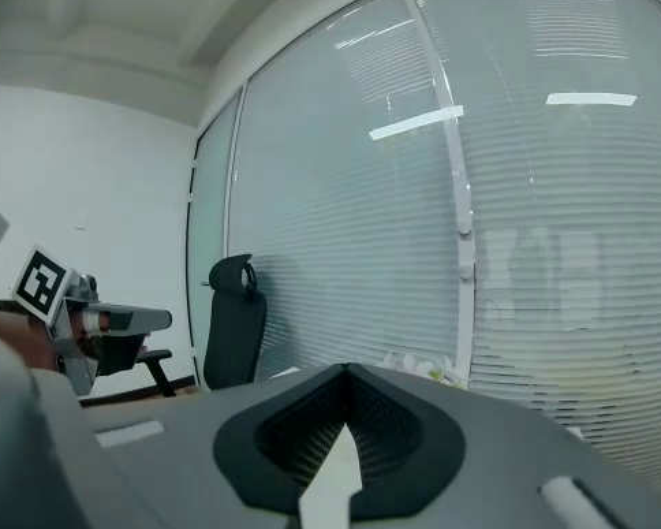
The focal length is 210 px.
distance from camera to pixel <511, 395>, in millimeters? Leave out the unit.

317

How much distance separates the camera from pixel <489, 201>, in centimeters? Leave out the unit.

36.1

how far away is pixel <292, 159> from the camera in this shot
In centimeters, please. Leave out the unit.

76.3

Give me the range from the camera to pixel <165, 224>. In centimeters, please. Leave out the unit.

157.7

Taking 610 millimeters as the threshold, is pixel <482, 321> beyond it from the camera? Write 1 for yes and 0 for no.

0

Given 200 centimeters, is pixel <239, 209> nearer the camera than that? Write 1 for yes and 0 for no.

1

